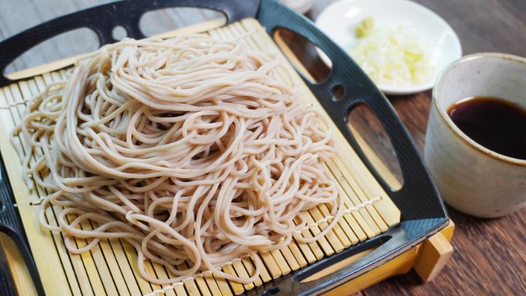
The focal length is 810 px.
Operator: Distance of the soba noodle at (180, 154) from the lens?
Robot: 42.7 cm
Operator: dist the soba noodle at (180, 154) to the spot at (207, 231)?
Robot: 4.3 cm
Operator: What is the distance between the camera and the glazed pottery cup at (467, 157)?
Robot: 44.6 cm
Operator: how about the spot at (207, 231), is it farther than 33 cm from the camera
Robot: yes
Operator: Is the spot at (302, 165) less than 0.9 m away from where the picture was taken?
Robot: yes
